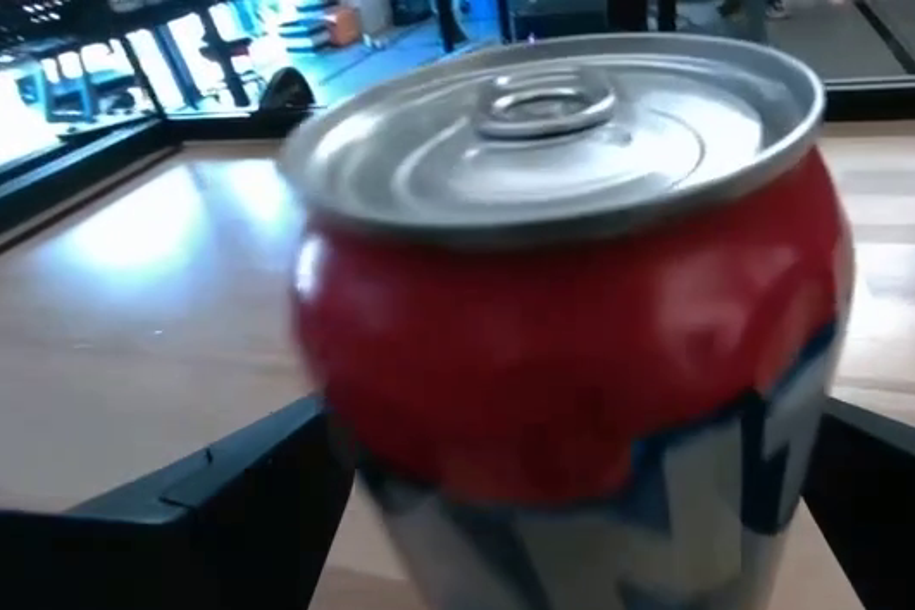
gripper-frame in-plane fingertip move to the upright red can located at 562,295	left 0.7 cm and up 3.8 cm
